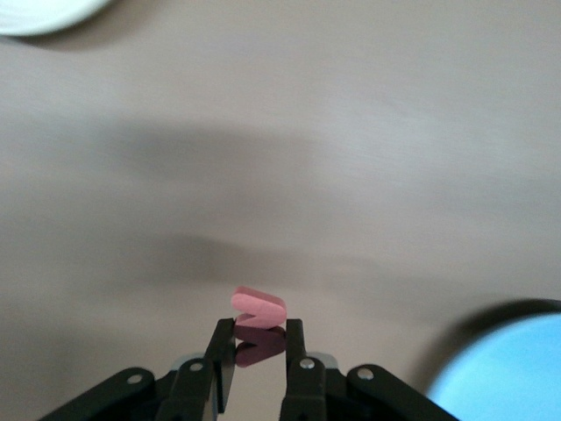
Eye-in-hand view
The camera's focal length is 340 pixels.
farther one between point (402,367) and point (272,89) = Point (402,367)
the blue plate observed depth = 260 mm
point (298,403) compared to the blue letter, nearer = Not in this picture
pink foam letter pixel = (259,309)
